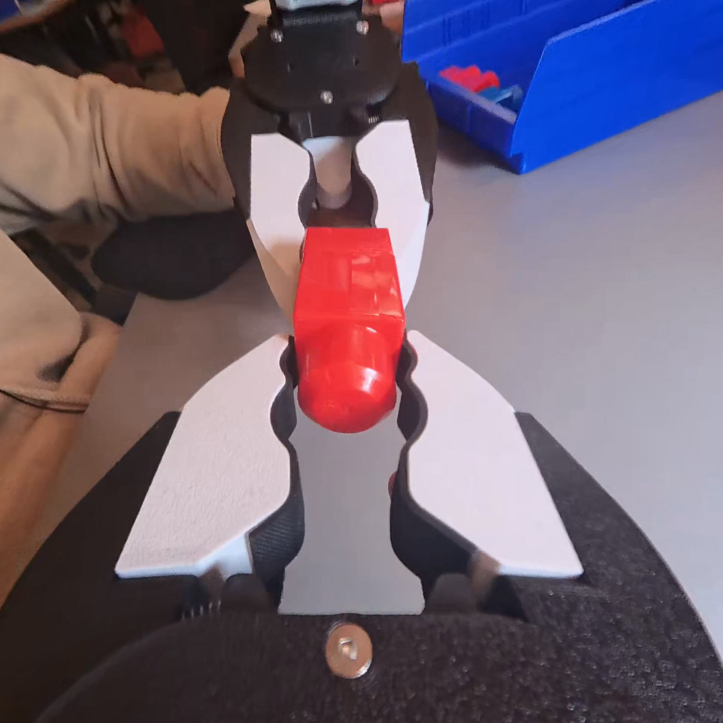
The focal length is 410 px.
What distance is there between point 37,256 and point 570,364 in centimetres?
82.5

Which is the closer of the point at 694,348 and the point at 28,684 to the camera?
the point at 28,684

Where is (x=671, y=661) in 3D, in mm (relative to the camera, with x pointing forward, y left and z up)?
(53, -39, -38)

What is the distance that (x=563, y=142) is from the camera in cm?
35.3

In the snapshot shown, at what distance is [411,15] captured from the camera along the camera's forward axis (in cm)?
41.2

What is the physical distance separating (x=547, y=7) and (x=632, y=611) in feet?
1.982

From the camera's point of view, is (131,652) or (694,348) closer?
(131,652)

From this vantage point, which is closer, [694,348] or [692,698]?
[692,698]

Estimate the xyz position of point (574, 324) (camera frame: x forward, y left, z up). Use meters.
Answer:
(0.261, -0.133, 0.024)

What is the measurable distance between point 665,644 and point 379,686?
0.127 ft

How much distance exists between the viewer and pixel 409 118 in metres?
0.187

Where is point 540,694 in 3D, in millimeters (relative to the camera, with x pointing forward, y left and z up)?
(46, -20, -38)

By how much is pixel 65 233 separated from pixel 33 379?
0.825 meters

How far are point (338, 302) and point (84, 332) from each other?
1.141 ft

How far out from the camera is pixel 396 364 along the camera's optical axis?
120 millimetres

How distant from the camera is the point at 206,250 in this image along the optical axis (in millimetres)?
354

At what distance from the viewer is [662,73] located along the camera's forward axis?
33.7 centimetres

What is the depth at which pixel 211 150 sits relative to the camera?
0.318 meters

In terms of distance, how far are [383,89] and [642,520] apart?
0.748 feet

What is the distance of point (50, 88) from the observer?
1.070 ft

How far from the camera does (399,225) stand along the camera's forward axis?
0.571ft
